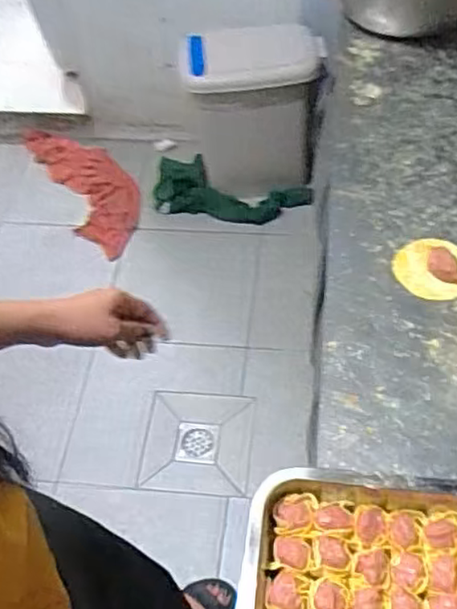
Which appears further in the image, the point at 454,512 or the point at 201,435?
the point at 201,435

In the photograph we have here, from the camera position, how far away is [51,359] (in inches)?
63.39

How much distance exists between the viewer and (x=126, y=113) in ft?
6.911

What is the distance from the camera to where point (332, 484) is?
0.526 meters

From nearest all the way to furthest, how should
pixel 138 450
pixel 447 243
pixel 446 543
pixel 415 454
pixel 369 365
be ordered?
pixel 446 543
pixel 415 454
pixel 369 365
pixel 447 243
pixel 138 450

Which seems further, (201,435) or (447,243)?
(201,435)

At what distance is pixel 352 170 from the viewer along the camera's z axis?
80.3cm

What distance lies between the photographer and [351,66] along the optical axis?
0.937 meters

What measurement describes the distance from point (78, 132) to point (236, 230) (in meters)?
0.634

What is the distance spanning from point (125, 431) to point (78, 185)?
864mm

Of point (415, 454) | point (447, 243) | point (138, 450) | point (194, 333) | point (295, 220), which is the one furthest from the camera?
point (295, 220)

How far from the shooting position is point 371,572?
486 mm

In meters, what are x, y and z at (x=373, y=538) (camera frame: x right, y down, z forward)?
(0.118, 0.189, 0.503)

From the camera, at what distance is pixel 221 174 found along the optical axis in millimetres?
2007

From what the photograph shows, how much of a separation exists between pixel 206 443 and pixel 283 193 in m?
0.788

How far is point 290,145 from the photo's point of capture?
1.819 m

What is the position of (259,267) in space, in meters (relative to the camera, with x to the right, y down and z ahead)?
(0.087, -0.097, 1.748)

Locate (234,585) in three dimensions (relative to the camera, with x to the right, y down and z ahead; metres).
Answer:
(0.012, 0.574, 1.279)

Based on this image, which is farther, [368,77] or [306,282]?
[306,282]

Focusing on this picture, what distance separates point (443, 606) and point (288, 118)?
1.477 metres

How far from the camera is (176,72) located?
1.908 metres

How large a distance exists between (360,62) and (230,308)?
865 millimetres

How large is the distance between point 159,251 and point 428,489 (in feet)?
4.697
